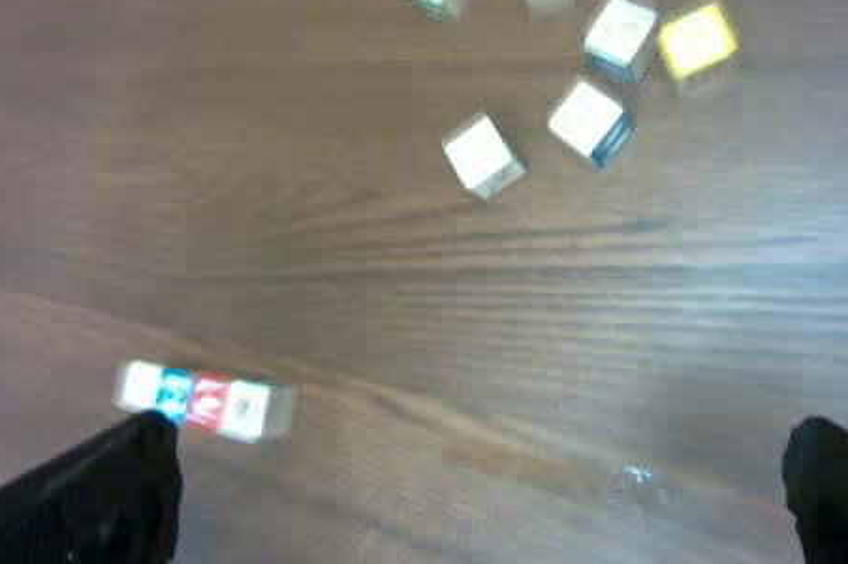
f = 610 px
(1) Placing a thin print of this photo face down on a lightbox and looking down through the paper, which side would the blue-marked cube seen at (621, 34) appear on: left or right?
Solution: Left.
(2) Which sits closer to the frame's left border: the stray cube seen at (487, 166) or the blue-marked cube seen at (621, 34)?
Solution: The stray cube.
